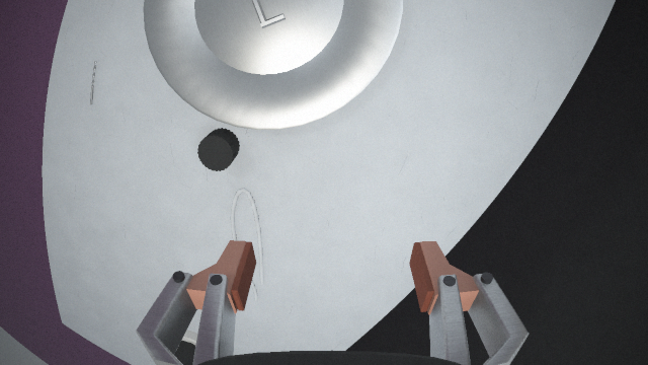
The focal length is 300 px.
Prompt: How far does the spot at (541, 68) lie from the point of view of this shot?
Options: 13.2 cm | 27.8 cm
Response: 27.8 cm

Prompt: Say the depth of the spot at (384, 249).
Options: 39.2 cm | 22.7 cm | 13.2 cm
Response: 39.2 cm

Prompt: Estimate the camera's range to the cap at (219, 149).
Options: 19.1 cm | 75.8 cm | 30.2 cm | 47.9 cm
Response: 30.2 cm

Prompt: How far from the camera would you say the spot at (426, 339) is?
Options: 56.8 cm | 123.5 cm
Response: 56.8 cm

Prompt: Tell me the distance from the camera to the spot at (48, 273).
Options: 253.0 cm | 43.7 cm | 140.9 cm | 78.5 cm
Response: 140.9 cm

